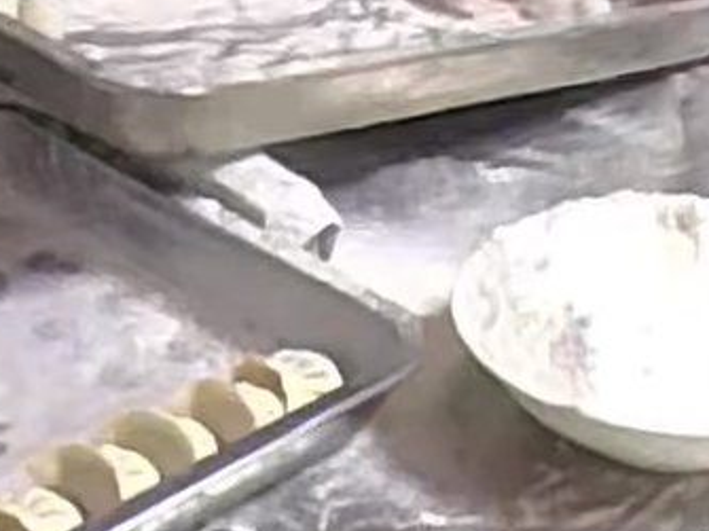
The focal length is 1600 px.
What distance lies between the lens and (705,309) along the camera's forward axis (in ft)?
2.14

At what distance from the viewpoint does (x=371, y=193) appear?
850 mm

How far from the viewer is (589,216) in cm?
69.8

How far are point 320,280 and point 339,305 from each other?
20 millimetres

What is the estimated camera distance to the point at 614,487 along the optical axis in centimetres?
61.8

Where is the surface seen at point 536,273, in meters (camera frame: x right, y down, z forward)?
(0.073, 0.004, 0.654)

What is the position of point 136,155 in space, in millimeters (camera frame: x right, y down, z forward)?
(-103, -52, 752)

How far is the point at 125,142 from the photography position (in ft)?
2.44

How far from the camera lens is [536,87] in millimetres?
863

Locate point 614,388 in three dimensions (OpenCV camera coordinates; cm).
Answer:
(9.4, 4.5, 58.3)

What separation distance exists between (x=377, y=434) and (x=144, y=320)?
0.14 m

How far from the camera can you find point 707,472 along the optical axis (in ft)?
2.04

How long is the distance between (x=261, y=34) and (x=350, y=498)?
402mm

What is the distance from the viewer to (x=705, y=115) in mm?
921

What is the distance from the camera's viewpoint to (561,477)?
2.046 ft
